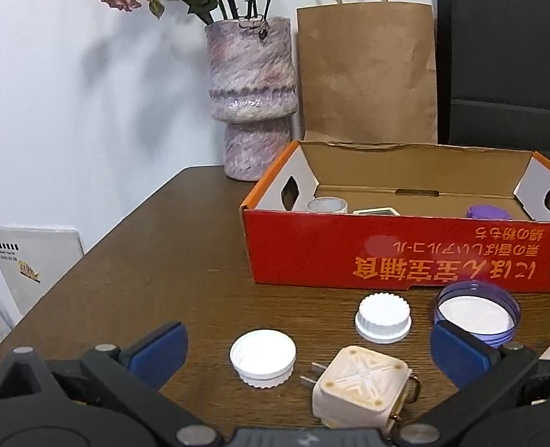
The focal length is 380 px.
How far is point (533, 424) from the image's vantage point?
0.05m

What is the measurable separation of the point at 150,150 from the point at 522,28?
0.67 metres

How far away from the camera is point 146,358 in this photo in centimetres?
10.8

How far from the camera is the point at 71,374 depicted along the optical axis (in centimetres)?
8.3

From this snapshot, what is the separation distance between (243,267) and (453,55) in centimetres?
38.2

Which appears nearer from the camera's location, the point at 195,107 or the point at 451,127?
the point at 451,127

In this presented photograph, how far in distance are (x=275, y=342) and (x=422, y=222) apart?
5.30 inches

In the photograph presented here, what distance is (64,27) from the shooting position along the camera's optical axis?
2.058 ft

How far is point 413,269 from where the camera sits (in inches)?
11.17

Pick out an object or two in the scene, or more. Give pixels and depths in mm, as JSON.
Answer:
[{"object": "box", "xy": [429, 257], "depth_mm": 275}]

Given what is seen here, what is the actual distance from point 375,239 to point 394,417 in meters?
0.14

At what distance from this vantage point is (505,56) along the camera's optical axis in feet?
1.35

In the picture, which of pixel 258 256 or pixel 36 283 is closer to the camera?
pixel 258 256

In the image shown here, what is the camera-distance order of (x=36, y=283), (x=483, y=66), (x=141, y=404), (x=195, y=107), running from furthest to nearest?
1. (x=36, y=283)
2. (x=195, y=107)
3. (x=483, y=66)
4. (x=141, y=404)

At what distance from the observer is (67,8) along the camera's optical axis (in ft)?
1.99

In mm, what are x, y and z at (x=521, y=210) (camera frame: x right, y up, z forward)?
(312, 17, 412)

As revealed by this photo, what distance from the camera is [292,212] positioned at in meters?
0.29

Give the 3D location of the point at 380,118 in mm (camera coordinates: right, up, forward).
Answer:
(151, 153, 523)
